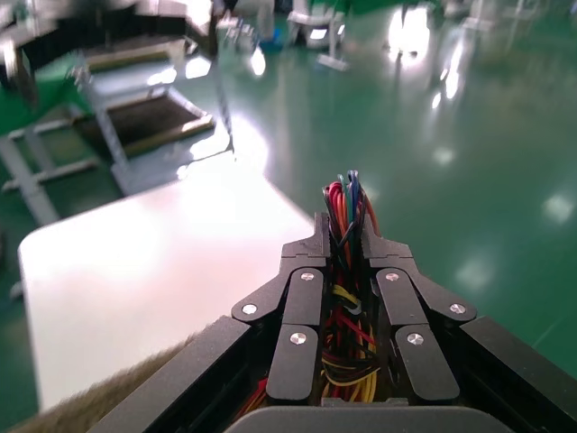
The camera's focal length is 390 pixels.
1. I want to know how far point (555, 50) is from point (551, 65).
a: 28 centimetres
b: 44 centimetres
b: 44 centimetres
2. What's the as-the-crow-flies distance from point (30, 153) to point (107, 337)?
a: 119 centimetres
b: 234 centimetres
b: 234 centimetres
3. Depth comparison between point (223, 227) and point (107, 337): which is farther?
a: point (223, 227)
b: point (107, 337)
a: point (223, 227)
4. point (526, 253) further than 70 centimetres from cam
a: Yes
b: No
a: Yes
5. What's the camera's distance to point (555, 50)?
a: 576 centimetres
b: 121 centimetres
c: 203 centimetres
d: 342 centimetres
d: 342 centimetres
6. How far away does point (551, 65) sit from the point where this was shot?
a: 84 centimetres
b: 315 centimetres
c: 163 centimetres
b: 315 centimetres
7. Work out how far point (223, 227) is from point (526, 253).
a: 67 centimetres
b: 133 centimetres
b: 133 centimetres
